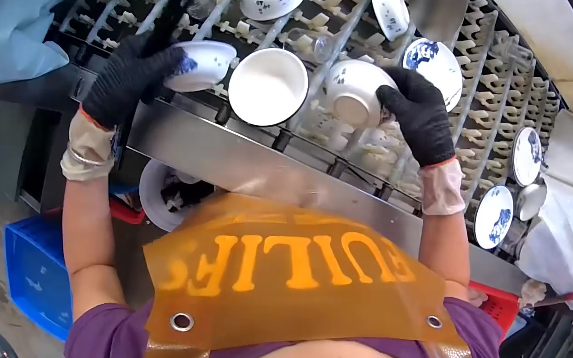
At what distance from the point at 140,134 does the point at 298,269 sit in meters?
0.361

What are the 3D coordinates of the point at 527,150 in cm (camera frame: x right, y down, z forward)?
(60.5, -8.8, 50.3)

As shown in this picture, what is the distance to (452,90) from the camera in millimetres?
450

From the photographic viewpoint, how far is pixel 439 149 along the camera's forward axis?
27.6 cm

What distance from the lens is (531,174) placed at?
0.515 metres

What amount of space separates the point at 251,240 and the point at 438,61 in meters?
0.469

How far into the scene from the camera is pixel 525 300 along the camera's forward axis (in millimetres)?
577

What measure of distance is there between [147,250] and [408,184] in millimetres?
468

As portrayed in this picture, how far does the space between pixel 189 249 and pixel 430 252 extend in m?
0.306

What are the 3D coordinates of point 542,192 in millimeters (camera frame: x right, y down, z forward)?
(637, 21, 474)

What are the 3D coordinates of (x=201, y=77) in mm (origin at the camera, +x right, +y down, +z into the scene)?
(-102, -118, 298)

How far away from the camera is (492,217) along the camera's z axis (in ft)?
1.695

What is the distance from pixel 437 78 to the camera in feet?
1.456

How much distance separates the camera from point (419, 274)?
0.229 metres

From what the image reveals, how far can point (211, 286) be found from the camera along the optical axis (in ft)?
0.623

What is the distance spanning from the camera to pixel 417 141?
0.963 ft
